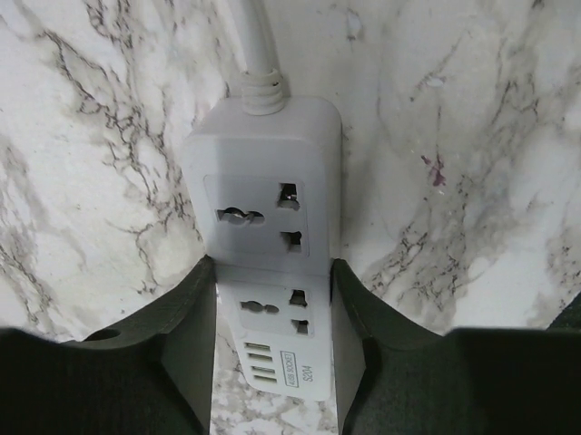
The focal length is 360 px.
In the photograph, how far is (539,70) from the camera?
0.104 m

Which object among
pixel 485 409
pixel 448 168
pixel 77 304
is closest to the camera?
pixel 485 409

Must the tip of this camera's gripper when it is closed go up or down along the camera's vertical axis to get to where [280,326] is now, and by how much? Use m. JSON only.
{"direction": "down", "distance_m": 0.027}

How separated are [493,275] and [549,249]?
0.024 metres

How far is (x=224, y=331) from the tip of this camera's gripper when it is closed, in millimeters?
103

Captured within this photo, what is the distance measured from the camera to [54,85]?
0.466 ft

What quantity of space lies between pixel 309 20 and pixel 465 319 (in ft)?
0.503

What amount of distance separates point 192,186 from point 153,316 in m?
0.048

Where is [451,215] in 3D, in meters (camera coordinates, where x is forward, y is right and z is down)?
(0.141, 0.063, -0.003)

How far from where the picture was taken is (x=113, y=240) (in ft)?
0.643

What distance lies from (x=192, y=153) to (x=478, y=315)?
153 millimetres

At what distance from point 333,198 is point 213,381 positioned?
0.727 ft

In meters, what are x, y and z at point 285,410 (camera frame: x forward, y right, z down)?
(0.285, -0.006, 0.152)

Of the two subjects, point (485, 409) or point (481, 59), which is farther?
point (481, 59)

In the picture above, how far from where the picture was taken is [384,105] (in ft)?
0.394

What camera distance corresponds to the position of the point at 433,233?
148 millimetres

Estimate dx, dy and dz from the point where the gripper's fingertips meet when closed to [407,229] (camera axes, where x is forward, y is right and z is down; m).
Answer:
(0.001, 0.055, -0.016)

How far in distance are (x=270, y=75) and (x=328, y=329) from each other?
3.96 inches

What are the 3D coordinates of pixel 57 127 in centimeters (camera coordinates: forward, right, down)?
(15.5, -10.4, -4.2)

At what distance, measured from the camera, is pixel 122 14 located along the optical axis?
119 mm

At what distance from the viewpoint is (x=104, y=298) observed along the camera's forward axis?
0.237 meters

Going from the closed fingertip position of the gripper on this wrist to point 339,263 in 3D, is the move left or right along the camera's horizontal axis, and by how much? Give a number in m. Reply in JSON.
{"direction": "right", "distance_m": 0.024}

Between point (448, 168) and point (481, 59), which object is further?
point (448, 168)

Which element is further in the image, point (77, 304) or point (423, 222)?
point (77, 304)

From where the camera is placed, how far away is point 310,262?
0.127 m

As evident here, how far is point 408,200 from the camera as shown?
0.142 metres

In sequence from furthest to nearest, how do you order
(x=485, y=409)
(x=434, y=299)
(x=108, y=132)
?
(x=434, y=299), (x=108, y=132), (x=485, y=409)
